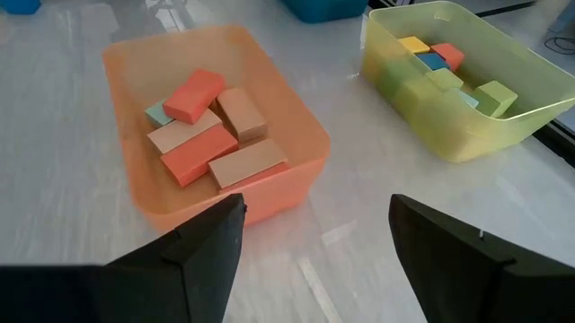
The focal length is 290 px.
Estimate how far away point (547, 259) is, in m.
0.061
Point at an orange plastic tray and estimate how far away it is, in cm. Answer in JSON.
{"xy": [150, 64], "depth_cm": 26.8}
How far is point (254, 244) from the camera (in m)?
0.218
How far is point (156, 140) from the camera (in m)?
0.249
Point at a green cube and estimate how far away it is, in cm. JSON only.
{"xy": [496, 98], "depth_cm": 29.7}
